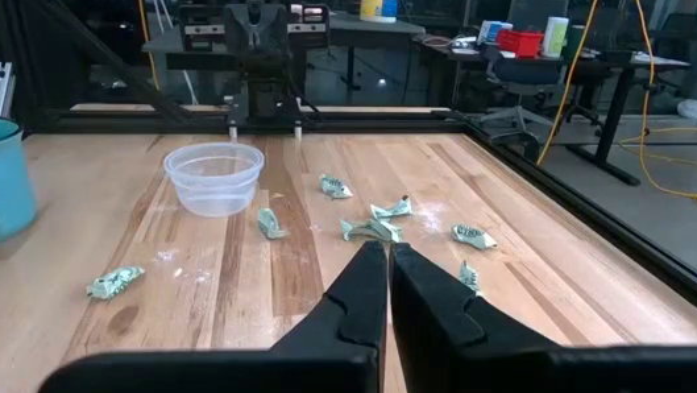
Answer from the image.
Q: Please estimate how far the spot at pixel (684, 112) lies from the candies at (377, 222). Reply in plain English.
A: approx 489.9 centimeters
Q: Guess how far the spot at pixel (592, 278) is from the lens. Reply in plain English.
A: The depth is 40.2 centimeters.
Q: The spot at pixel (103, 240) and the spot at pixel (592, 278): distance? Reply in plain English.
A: Somewhere around 46.7 centimeters.
